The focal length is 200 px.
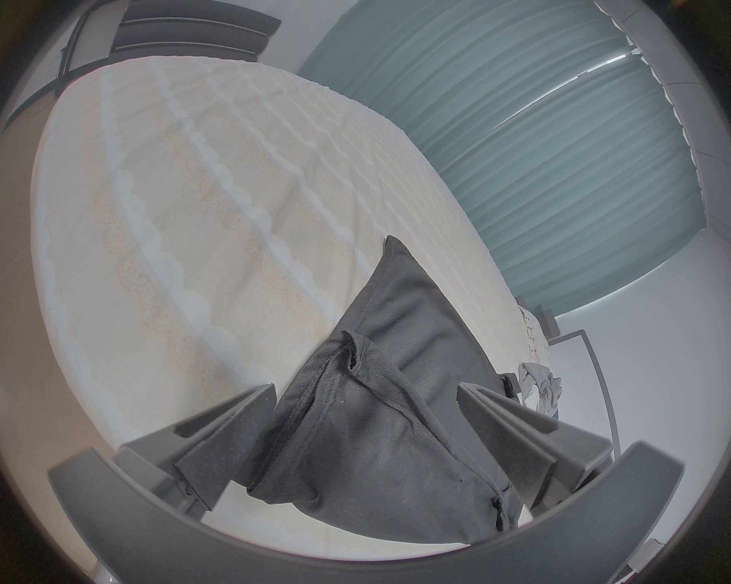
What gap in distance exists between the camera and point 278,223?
0.154 meters

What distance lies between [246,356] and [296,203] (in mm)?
144

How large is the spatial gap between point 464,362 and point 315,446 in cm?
25.1

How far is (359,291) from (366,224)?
103mm

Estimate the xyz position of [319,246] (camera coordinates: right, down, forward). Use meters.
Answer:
(-0.041, -0.043, 0.178)

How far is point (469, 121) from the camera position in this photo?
3.421 ft

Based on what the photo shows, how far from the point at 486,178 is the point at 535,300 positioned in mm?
1211

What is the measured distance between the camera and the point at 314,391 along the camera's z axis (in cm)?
12.1

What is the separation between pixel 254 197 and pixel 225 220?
0.125 ft

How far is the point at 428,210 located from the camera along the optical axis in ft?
1.576

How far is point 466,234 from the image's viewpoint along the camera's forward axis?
2.432ft

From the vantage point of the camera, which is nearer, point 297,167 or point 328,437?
point 328,437

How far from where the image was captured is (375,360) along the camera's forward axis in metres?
0.156

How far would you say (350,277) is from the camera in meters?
0.189

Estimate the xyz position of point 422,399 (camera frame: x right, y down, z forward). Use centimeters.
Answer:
(5.4, 10.0, 16.8)

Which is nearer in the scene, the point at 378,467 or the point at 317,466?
the point at 317,466

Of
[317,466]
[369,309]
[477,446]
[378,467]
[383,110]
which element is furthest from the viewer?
[383,110]

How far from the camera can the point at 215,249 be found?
11.1 cm

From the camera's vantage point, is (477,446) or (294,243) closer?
(294,243)

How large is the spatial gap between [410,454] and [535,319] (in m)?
1.656

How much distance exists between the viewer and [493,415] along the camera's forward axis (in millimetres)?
61

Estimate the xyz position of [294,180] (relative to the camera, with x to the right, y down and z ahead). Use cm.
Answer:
(-7.4, -11.9, 18.6)

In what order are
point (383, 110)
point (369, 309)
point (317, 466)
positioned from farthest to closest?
point (383, 110)
point (369, 309)
point (317, 466)
